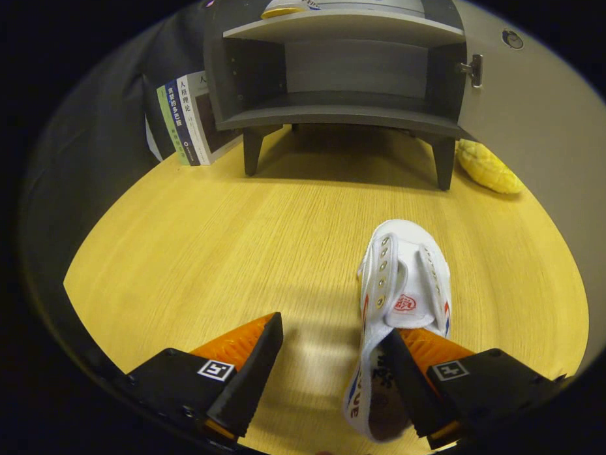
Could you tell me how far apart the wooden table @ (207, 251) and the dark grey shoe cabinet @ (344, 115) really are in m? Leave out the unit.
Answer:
0.254
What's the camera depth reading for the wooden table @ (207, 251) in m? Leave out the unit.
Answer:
0.255
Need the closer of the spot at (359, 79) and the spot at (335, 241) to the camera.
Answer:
spot at (335, 241)
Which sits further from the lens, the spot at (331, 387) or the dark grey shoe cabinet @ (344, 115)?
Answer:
dark grey shoe cabinet @ (344, 115)
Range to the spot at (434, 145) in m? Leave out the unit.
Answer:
0.240
